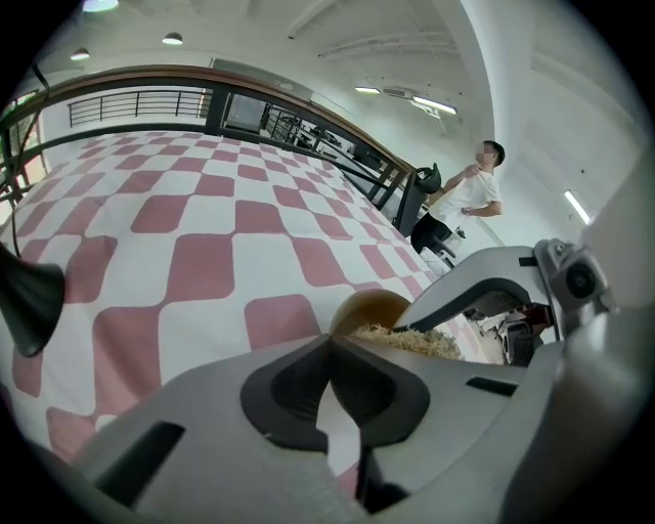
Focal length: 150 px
<question>How far apart, point to point, are the surface at (264, 186) and the surface at (344, 168)? A rough figure will do. Tell me briefly.</question>
<answer>Around 73 cm.</answer>
<question>Say whether the surface at (255, 296) sits closer to the lens than the surface at (264, 186) does. (Y/N)</question>
<answer>Y</answer>
<question>Which one is closer to the lens, the surface at (344, 168) or the surface at (428, 141), in this image? Tell me briefly.</question>
<answer>Going with the surface at (344, 168).</answer>
<question>Estimate depth: the surface at (290, 225). A rough figure will do. Tell me briefly.</question>
<answer>Depth: 24 cm.</answer>
<question>Which is more close to camera, the surface at (408, 222) or the surface at (257, 333)? Answer in a sentence.</question>
<answer>I'd say the surface at (257, 333).</answer>
<question>Next, the distance between the surface at (257, 333) and the surface at (255, 296). A rough figure will do. Tell me briefly.</question>
<answer>Best guess: 4 cm.</answer>
